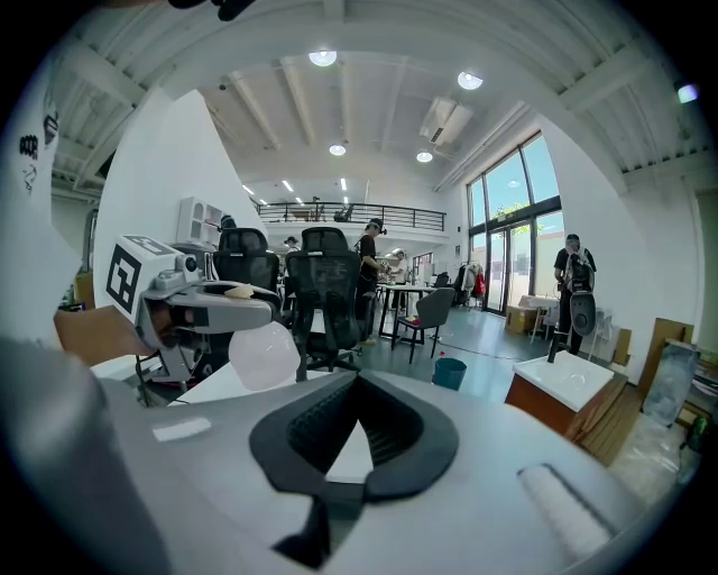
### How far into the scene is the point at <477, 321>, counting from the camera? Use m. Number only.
3.36

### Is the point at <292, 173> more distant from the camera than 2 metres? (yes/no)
yes

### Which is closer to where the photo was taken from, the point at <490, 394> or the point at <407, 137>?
point at <490, 394>

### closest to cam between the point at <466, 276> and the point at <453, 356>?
point at <453, 356>

